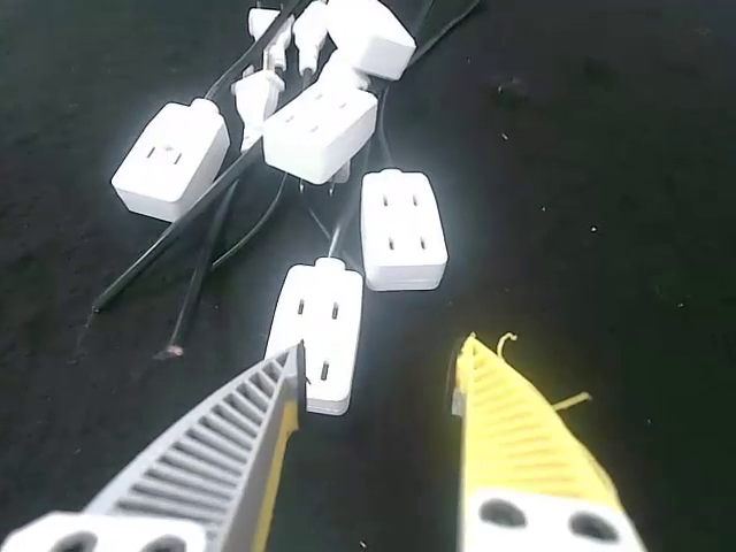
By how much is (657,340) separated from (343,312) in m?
0.12

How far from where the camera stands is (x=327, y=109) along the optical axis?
0.710 ft

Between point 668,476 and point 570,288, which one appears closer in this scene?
point 668,476

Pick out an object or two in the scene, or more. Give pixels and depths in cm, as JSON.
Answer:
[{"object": "plugs", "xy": [368, 35], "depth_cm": 25.1}]

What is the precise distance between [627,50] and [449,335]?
0.701 feet

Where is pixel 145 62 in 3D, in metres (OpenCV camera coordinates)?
(-0.107, -0.106, 0.270)

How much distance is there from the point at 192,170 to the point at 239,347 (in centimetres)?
7.3

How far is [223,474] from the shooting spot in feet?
0.28

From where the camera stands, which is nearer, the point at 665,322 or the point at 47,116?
the point at 665,322

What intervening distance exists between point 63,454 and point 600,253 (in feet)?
0.72

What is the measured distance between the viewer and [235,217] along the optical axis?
0.22 m

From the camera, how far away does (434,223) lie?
201 mm

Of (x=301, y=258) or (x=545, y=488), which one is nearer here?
(x=545, y=488)

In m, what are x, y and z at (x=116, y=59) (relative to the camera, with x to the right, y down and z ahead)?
(-0.122, -0.108, 0.271)

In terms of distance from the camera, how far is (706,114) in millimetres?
274

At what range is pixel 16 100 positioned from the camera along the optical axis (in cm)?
25.3

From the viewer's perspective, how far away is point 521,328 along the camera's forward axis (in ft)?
0.67

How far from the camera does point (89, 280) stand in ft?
0.68
